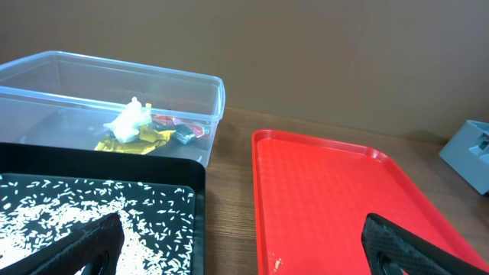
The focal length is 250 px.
| the black tray seen at [27, 160] offset from gripper (L/R) (cm; use signs: + is right) | -26.5 |
| the black tray seen at [27, 160] forward separation from fingertips along the gripper's pointing direction (cm) | 18.7 |
